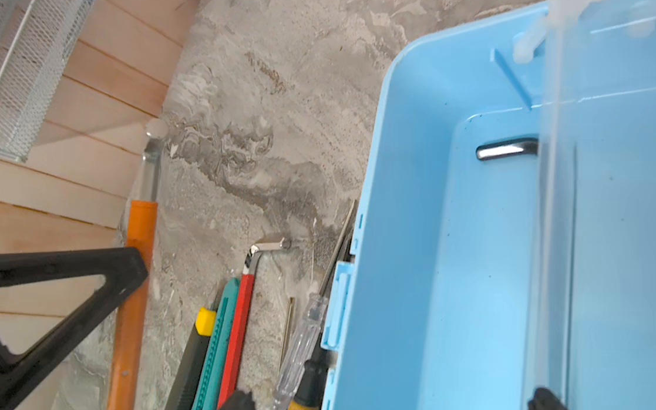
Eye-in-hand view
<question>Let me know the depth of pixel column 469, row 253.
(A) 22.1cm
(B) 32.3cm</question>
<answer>A</answer>
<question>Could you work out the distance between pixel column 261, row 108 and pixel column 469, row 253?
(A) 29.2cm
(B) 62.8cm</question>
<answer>A</answer>
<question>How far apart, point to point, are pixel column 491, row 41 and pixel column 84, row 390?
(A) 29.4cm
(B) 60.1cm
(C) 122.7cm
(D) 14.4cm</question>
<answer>B</answer>
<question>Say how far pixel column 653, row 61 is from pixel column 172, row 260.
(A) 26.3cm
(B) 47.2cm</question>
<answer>B</answer>
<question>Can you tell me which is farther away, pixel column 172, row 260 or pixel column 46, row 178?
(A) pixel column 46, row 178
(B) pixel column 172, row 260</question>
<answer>A</answer>
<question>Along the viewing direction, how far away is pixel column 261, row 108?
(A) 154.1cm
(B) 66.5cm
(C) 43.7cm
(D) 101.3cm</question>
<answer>C</answer>
